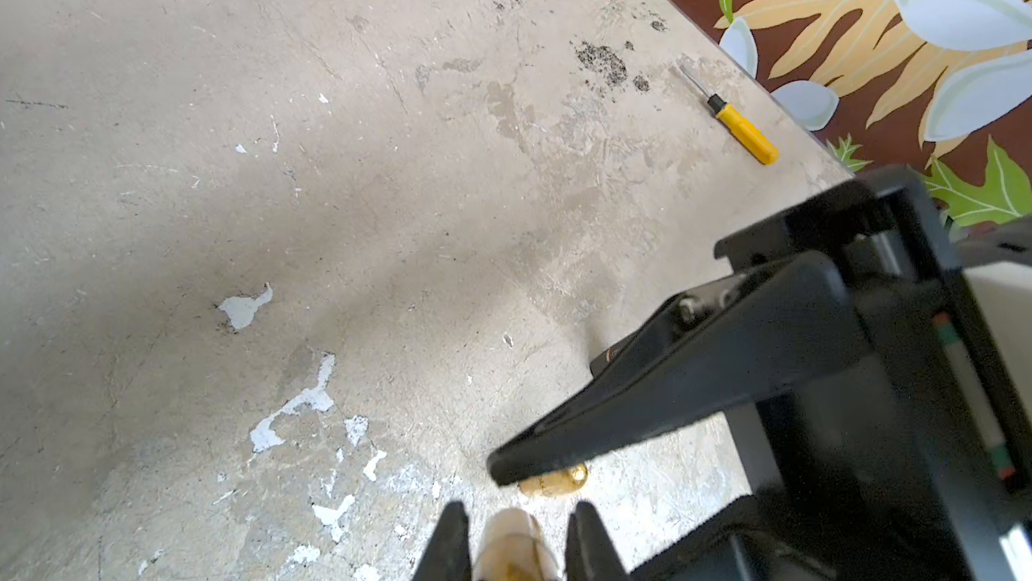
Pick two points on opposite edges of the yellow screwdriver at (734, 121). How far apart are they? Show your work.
Physical size ~ 14.0 cm
Endpoints: (678, 65), (774, 161)
Size in the image = sqrt((774 - 678)**2 + (161 - 65)**2) = 136 px
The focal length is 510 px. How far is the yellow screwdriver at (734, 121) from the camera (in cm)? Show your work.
Distance = focal length * physical size / size in the image = 510 * 14.0 / 136 = 52.5 cm
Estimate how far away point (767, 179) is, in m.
0.521
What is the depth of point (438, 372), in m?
0.333
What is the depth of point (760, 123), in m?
0.557
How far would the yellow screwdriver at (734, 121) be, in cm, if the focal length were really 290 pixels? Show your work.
Distance = focal length * physical size / size in the image = 290 * 14.0 / 136 = 29.9 cm
